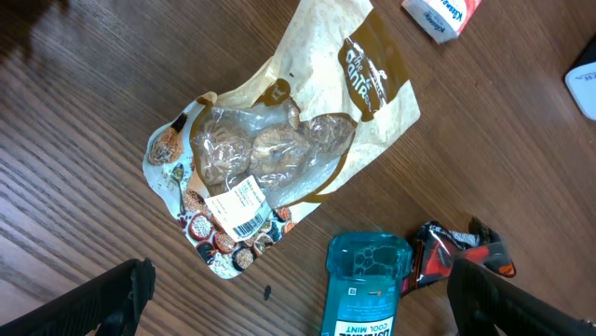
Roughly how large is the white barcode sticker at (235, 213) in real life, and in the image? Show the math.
Real span ≈ 3.7 cm
Endpoints: (219, 222), (264, 199)
Span in the image = √((264 − 219)² + (222 − 199)²) = 51 px
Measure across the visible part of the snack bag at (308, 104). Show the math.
Real span ≈ 21.2 cm
Endpoints: (176, 218), (389, 36)
Span in the image = √((389 − 176)² + (218 − 36)²) = 280 px
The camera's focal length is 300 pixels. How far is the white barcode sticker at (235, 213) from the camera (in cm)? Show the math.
Depth = focal length × real span / span in the image = 300 × 3.7 / 51 = 21.8 cm
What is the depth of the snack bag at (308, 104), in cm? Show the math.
Depth = focal length × real span / span in the image = 300 × 21.2 / 280 = 22.7 cm
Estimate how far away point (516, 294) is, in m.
0.07
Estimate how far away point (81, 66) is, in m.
0.20
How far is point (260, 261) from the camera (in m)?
0.26
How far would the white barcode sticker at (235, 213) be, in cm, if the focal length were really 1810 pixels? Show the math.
Depth = focal length × real span / span in the image = 1810 × 3.7 / 51 = 131.3 cm
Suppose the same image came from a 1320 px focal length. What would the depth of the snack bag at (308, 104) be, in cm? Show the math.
Depth = focal length × real span / span in the image = 1320 × 21.2 / 280 = 99.9 cm
